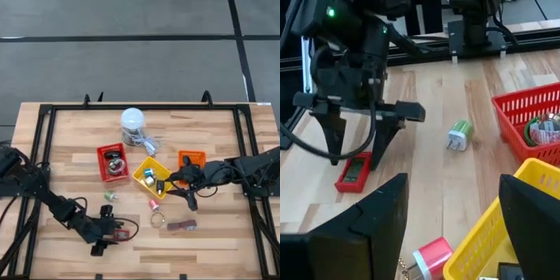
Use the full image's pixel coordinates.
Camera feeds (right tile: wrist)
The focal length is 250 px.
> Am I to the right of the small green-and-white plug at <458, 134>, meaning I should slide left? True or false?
false
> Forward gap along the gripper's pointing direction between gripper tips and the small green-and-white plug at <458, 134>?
approx. 23.9 cm
